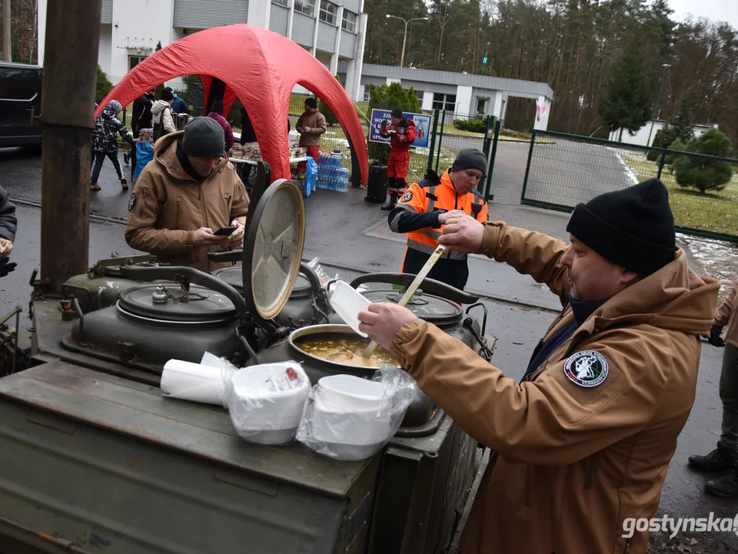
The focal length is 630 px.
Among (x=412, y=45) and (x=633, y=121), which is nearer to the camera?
(x=633, y=121)

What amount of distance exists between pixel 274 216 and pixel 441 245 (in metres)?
0.71

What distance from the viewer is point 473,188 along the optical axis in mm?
5133

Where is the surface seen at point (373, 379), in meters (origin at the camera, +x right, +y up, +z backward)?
(0.01, -0.34, -2.09)

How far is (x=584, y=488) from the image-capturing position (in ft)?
5.83

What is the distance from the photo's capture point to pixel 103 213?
9720mm

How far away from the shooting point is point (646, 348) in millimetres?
1635

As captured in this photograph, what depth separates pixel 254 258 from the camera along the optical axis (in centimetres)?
211

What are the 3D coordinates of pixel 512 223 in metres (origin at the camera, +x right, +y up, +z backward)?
(2.82, 1.05, -12.48)

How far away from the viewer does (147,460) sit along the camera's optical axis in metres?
1.85

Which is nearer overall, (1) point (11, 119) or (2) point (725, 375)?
(2) point (725, 375)

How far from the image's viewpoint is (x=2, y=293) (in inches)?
241

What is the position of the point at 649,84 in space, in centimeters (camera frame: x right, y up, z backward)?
(2162, 1486, -4898)

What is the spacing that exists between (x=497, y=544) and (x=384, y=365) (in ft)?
2.12

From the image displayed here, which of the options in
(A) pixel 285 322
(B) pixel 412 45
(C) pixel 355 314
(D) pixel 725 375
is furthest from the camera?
(B) pixel 412 45

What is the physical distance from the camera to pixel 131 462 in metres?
1.86

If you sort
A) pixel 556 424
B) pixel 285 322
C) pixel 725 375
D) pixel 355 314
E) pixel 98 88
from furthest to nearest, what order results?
pixel 98 88
pixel 725 375
pixel 285 322
pixel 355 314
pixel 556 424

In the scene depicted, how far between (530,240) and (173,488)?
1625mm

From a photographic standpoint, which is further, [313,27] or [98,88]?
[313,27]

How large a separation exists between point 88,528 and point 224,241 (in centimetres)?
165

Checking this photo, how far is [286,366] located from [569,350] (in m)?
0.84

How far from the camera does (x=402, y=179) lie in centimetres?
1302

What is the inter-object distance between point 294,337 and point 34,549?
106 centimetres
